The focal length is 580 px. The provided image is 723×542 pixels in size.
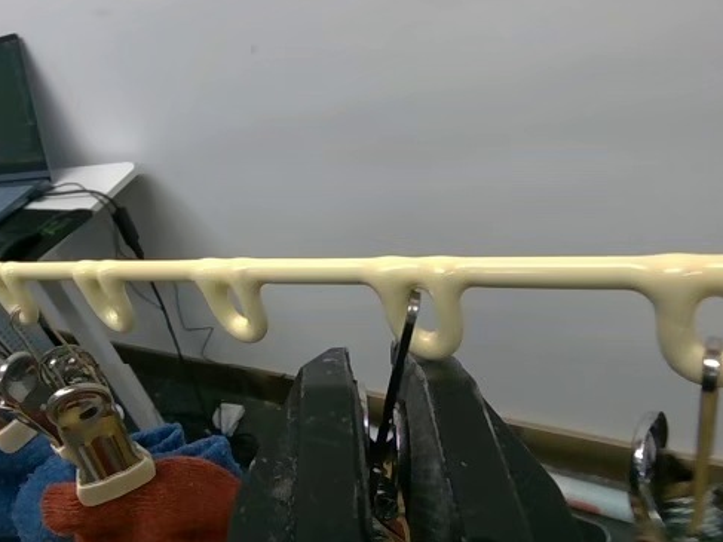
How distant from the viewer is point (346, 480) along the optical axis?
0.211ft

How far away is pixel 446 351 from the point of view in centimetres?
9.0

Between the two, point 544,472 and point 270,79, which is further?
point 270,79

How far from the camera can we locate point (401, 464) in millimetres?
81

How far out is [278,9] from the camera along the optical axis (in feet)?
2.59

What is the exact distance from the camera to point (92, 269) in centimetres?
11.6

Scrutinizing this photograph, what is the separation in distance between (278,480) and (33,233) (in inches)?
35.85

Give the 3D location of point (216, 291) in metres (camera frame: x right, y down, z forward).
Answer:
(-0.026, 0.004, 0.103)

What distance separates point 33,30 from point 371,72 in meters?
0.59

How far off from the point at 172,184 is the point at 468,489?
1043 mm

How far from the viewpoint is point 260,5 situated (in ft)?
2.61

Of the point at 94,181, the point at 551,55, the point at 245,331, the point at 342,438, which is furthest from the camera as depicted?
the point at 94,181

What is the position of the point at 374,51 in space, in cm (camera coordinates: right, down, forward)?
(1.7, -29.0, 78.0)

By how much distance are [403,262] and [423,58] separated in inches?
28.75

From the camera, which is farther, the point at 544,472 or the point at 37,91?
the point at 37,91

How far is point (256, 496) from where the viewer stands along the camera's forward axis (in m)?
0.07

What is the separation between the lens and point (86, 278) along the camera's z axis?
0.12m
